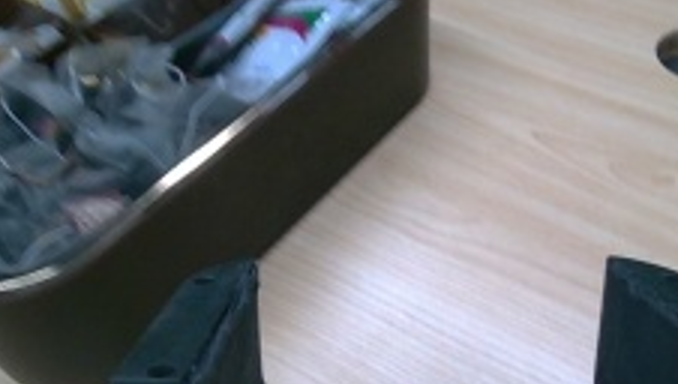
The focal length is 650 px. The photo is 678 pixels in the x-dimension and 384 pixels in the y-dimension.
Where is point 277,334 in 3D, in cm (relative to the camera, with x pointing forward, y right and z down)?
(24.9, -2.3, 5.5)

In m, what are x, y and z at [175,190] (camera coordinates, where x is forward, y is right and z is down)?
(0.220, -0.054, 0.000)

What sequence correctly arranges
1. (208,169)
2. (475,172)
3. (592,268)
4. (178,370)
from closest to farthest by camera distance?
(178,370) → (208,169) → (592,268) → (475,172)

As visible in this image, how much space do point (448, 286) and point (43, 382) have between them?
0.154m

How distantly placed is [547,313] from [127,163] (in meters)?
0.167

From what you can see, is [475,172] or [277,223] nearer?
[277,223]

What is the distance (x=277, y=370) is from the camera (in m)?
0.238

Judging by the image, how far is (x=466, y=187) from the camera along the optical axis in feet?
0.953

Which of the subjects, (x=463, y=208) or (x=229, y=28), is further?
(x=229, y=28)

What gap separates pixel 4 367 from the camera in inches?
9.17

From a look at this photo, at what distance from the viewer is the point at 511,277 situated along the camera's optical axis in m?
0.255

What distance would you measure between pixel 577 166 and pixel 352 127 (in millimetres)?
103

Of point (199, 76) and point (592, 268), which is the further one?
point (199, 76)

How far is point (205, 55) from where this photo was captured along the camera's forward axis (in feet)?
0.980

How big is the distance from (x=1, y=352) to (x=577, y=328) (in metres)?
0.203

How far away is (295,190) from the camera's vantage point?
0.274 metres

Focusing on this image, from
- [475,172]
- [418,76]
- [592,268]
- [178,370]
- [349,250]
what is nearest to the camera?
[178,370]

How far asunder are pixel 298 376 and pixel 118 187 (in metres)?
0.093

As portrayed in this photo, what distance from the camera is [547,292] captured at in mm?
247

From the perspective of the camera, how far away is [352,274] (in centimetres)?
26.4

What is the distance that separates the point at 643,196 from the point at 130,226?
8.18 inches

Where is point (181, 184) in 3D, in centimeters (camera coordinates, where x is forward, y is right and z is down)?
(22.1, -5.2, -0.2)

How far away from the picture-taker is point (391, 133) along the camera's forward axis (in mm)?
320
